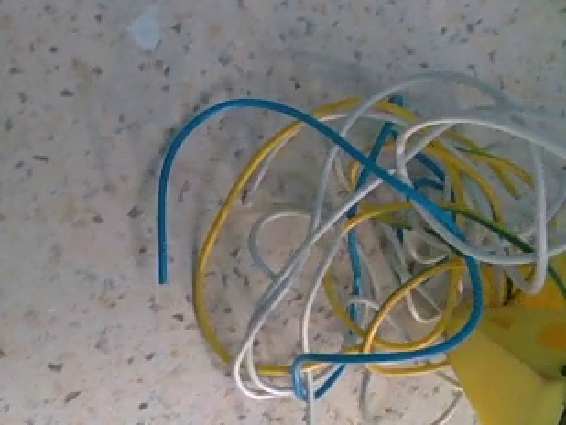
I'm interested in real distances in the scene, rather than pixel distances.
Point 565,108 and point 233,314 sit about 146 millimetres from each other.
A straight line from point 361,132 to point 39,0 would be 92 millimetres long.
Point 565,108 is at a depth of 254 millimetres.
The Euclidean distance from point 17,361 to point 293,299 measures 72 millimetres.
The camera sees point 233,314 at a depth of 172 millimetres.
